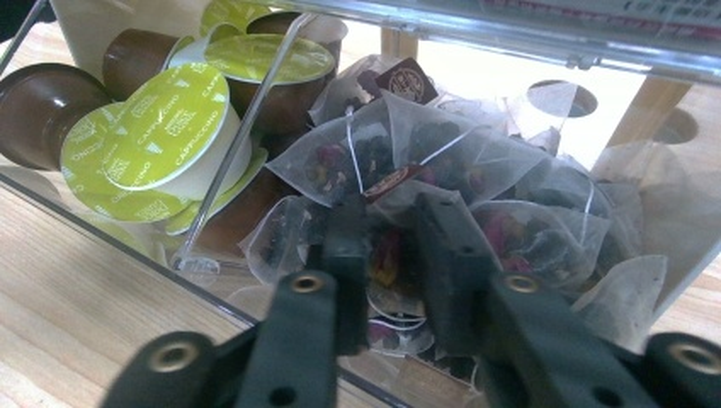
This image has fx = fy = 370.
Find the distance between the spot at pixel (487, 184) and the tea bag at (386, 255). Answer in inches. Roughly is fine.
2 inches
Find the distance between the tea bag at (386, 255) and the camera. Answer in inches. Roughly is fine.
4 inches
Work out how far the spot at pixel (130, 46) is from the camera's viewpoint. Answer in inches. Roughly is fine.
7 inches
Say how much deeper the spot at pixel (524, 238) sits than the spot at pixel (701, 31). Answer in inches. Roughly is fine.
2 inches
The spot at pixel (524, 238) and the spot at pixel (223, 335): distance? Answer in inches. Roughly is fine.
6 inches
